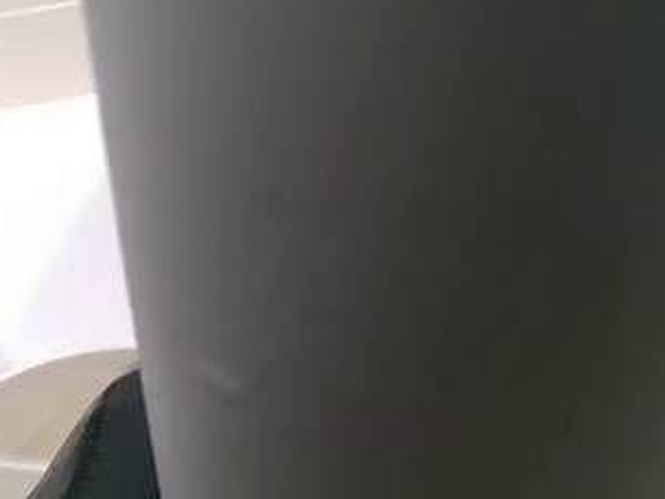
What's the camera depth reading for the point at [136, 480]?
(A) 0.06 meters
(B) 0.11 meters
A
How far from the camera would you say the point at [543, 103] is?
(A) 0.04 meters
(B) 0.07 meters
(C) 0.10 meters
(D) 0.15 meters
A
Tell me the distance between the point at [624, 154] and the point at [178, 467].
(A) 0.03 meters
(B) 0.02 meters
A
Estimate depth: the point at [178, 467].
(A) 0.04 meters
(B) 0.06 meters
B
